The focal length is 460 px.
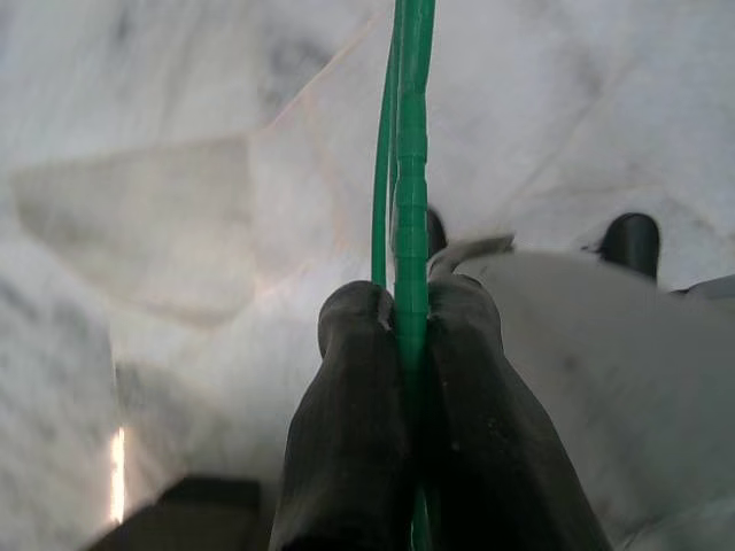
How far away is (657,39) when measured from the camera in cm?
53.5

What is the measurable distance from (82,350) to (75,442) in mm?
164

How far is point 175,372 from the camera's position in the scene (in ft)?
2.229

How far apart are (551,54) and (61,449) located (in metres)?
0.920

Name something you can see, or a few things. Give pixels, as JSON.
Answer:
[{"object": "green hanger", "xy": [404, 171]}]

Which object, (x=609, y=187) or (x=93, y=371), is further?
(x=93, y=371)

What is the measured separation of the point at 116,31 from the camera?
584mm

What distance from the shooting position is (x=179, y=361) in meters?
0.675

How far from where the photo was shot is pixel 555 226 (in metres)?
0.585

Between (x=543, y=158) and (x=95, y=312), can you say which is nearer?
(x=543, y=158)

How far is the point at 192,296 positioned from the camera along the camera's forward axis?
25.54 inches

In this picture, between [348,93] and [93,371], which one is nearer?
[348,93]

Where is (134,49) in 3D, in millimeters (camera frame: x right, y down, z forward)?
(-307, -301, 587)

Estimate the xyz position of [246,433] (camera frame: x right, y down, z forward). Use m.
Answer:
(-0.190, 0.230, 0.695)

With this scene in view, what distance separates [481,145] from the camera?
57.3 centimetres

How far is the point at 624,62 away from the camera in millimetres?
544

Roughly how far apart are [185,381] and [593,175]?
631 mm

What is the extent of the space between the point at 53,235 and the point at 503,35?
66.2 cm
